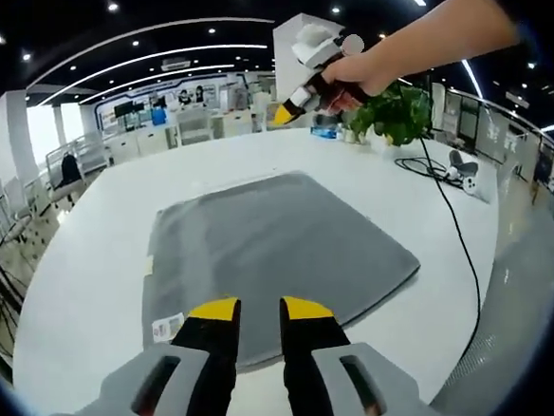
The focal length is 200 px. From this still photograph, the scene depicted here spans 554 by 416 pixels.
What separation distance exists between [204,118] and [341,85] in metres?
2.516

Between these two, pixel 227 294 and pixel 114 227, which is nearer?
pixel 227 294

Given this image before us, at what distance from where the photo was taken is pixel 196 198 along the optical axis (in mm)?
437

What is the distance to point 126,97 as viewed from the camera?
4118 millimetres

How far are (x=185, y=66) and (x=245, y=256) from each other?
6.757 meters

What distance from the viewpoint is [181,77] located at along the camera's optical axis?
15.656 ft

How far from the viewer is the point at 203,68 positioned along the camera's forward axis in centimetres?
491.6

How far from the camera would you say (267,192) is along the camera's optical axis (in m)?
0.447

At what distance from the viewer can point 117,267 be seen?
24.3cm

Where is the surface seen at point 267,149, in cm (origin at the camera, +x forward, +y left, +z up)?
(77.6, 3.9, 23.1)

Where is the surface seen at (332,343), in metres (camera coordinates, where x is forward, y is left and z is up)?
(0.065, -0.023, -0.054)

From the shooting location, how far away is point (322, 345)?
64 mm

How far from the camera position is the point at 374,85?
0.763ft

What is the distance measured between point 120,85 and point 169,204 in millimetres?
6861

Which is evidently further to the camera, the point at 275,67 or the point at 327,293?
the point at 275,67

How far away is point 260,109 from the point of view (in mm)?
2700

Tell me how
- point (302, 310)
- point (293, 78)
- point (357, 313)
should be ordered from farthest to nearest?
point (293, 78) → point (357, 313) → point (302, 310)

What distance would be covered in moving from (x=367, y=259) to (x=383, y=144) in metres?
0.723

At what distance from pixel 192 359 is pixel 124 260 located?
30.8 cm

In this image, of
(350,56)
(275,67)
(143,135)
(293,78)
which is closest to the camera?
(350,56)

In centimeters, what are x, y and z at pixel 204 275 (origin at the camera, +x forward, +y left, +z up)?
(24.8, 9.7, -9.2)

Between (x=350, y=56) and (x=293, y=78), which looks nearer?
(x=350, y=56)

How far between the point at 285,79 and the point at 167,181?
12.142 ft
